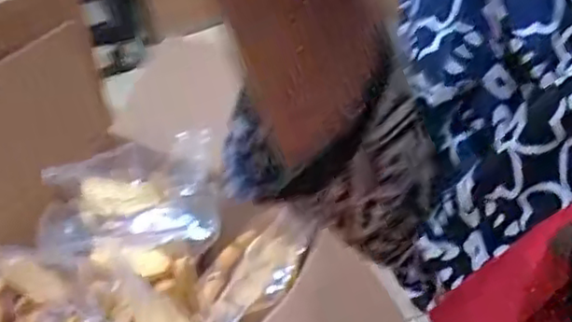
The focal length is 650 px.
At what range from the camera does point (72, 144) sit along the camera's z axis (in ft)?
3.245

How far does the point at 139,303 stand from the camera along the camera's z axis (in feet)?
2.180

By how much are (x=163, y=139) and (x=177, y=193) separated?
1.453 ft

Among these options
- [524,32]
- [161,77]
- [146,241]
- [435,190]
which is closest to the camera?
[524,32]

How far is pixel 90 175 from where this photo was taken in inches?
30.08

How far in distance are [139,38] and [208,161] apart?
0.637m

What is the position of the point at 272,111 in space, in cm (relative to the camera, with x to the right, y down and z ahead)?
(-0.6, -2.4, 31.3)

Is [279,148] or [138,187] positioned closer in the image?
[279,148]

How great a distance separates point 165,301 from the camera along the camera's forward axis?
0.678 meters

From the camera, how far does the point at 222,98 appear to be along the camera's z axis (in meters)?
1.167

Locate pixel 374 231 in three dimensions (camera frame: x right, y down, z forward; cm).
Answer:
(4.2, 3.3, 31.1)

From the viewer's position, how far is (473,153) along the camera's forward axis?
0.945 feet

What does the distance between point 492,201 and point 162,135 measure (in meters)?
0.972

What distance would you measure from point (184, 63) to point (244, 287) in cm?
50.0

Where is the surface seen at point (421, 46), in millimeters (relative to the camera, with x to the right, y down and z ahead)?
(58, -50, 285)

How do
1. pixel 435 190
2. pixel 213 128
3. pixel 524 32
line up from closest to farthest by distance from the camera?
pixel 524 32, pixel 435 190, pixel 213 128

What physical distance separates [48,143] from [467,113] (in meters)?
0.804

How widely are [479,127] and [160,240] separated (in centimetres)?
48.5

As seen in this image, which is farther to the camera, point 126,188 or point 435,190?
point 126,188

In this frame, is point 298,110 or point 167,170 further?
point 167,170

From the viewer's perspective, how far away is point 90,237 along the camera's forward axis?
70.3cm

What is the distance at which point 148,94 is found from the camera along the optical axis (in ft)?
3.566

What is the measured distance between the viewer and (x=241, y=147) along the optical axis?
12.61 inches
